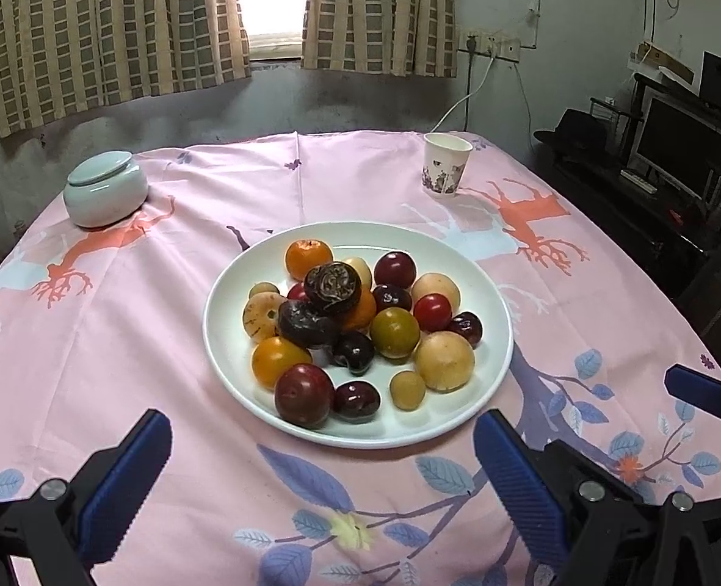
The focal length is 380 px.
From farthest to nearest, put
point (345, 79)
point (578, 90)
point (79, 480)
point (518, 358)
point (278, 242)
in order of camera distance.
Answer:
point (578, 90) > point (345, 79) > point (278, 242) > point (518, 358) > point (79, 480)

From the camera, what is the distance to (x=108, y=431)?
0.732 ft

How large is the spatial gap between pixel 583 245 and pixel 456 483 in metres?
0.37

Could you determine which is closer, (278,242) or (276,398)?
(276,398)

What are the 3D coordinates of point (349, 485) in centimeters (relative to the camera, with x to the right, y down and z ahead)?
(-0.5, 12.4, 21.9)

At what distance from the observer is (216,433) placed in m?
0.24

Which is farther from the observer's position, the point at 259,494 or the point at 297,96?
the point at 297,96

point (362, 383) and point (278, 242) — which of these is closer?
point (362, 383)

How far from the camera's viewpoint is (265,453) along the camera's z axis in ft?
0.74

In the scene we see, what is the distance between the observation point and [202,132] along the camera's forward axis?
1043mm

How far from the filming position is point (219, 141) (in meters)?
1.08

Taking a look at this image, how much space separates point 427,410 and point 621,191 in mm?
1060

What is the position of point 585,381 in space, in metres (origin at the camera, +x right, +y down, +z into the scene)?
(0.203, 0.076, 0.285)

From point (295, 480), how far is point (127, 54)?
1.12 meters

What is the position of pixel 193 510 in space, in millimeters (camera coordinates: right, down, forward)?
(-103, 138, 192)

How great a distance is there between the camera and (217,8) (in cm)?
74.7

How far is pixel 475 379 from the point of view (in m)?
0.28

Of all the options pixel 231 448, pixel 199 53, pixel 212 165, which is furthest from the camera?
pixel 199 53

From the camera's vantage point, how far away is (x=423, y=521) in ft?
0.66

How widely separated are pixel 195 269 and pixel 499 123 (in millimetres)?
1244

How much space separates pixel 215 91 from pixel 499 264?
1008mm

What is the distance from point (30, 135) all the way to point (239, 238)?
116.4 centimetres

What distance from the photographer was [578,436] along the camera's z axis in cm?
24.8
